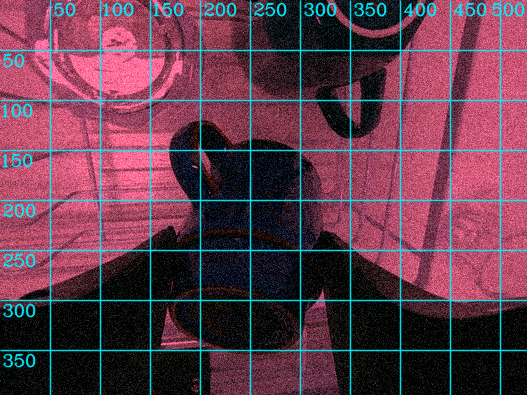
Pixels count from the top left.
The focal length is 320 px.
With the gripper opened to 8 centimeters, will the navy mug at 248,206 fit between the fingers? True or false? true
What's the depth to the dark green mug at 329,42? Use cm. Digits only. 12.8
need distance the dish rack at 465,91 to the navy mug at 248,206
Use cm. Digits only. 26.1
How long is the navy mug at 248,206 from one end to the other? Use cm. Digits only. 9.4
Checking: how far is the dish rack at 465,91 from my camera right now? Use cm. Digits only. 27.8
